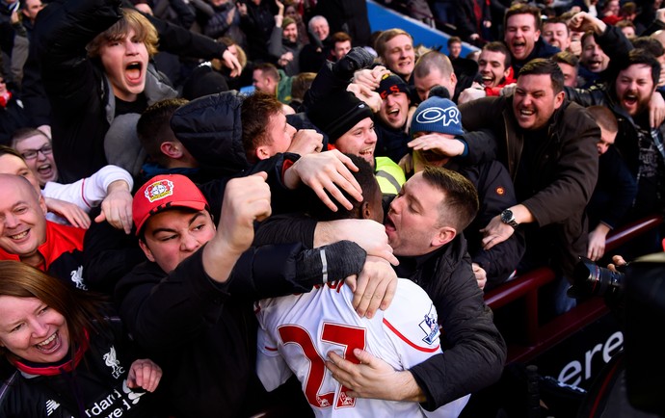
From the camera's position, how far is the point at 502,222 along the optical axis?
3076mm

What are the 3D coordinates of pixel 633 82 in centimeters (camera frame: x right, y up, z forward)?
(232, 98, 432)

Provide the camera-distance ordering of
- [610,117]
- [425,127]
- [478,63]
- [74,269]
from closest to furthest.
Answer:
[74,269] < [425,127] < [610,117] < [478,63]

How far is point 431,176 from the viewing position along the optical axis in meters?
2.49

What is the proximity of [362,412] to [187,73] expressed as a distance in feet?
20.0

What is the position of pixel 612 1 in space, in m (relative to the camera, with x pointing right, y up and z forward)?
(5.95, 4.41, 11.91)

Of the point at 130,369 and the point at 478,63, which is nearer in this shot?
the point at 130,369

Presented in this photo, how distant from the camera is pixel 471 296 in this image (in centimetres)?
226

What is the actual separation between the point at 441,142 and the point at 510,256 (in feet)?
2.40

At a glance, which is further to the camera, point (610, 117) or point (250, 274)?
point (610, 117)

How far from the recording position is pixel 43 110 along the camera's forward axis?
601 cm

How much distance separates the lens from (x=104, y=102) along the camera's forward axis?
3.09m

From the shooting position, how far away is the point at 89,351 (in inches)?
81.1

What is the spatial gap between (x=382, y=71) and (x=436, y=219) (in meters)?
1.79

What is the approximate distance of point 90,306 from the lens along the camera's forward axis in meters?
2.15

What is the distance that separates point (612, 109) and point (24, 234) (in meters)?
4.12

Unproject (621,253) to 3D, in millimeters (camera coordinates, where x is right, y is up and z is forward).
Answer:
(2304, -358, 4477)

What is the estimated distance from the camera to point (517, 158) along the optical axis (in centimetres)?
353

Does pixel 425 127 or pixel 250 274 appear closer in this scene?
pixel 250 274

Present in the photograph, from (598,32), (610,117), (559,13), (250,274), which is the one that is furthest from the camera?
(559,13)

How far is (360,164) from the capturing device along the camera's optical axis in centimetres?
224

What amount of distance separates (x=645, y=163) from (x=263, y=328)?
349 cm

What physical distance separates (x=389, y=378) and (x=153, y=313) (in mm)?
771
